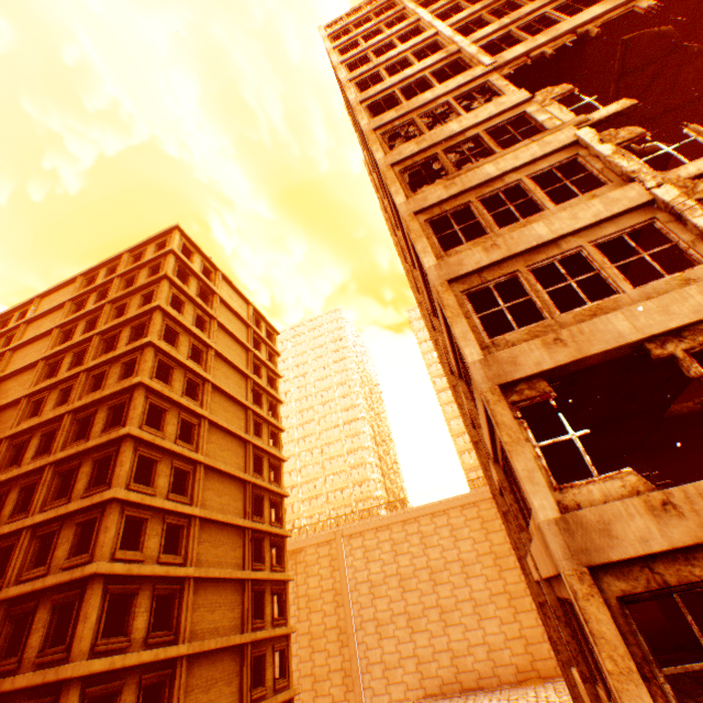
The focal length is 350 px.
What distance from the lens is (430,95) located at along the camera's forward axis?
1362 centimetres

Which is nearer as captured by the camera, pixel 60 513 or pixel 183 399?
pixel 60 513

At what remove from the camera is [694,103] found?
50.7 ft

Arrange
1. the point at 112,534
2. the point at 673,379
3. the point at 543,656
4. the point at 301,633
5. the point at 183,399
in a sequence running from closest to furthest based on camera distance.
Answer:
the point at 673,379
the point at 112,534
the point at 183,399
the point at 543,656
the point at 301,633

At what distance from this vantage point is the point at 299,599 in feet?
156

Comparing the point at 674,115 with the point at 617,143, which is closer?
the point at 617,143

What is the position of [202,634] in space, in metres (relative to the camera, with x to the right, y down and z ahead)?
(-7.48, 14.22, 17.67)

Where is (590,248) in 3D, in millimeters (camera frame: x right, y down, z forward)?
(5188, -2230, 7633)

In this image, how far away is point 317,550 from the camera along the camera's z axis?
4984 cm

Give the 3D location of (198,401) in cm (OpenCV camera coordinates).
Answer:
(-1027, 335, 2356)

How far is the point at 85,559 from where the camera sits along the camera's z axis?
48.0 feet

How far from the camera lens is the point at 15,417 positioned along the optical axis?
2212 cm

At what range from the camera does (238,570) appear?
21031mm

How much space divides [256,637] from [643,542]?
23.1 metres

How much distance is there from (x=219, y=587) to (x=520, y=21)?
101ft

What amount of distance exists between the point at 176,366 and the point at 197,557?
36.8 ft

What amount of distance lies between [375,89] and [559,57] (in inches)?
286

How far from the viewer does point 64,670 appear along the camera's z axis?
479 inches

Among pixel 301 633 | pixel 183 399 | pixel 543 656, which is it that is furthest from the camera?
pixel 301 633

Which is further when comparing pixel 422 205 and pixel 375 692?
pixel 375 692

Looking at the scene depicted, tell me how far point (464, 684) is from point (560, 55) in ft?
172

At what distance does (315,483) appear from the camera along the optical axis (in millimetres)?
65312

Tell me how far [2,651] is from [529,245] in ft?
78.0
